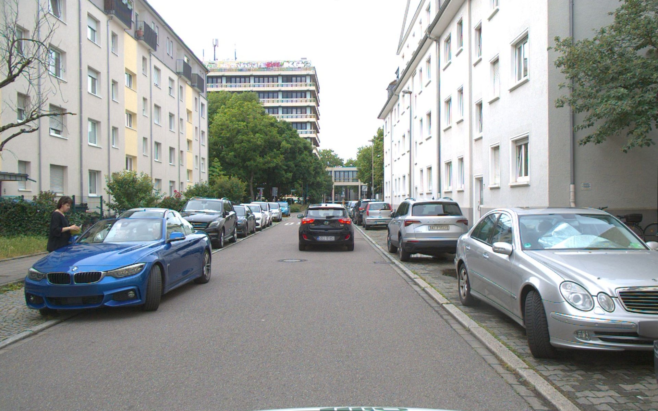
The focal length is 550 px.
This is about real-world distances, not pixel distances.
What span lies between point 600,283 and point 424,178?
2984 centimetres

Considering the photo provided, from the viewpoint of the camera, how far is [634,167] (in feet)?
51.5

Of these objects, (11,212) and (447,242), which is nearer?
(447,242)

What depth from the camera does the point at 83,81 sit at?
29.7 m

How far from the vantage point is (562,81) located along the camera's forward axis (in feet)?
51.4

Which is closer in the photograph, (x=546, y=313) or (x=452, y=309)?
(x=546, y=313)

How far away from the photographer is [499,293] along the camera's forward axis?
688cm

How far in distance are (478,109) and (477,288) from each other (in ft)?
56.6

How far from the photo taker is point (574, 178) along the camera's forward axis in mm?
15523

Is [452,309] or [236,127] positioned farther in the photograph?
[236,127]

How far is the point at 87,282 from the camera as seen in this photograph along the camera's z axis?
7463 millimetres

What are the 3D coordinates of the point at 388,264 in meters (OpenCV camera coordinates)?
(1.33, 1.48, 13.65)

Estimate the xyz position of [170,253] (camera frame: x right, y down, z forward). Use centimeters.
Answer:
(-261, 78, 881)

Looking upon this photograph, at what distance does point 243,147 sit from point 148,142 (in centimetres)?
3300

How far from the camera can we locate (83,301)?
7.49m

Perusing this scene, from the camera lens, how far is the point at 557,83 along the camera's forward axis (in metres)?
15.7

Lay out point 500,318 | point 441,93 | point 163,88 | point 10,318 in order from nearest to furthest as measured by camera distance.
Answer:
1. point 500,318
2. point 10,318
3. point 441,93
4. point 163,88

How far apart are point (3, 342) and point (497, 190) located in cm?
1727

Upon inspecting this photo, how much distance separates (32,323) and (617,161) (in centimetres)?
1486

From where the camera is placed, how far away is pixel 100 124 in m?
32.1

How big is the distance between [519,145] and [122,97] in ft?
86.4

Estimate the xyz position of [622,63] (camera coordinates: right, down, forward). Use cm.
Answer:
(664, -305, 1275)

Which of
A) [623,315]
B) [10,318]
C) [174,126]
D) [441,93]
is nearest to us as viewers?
[623,315]
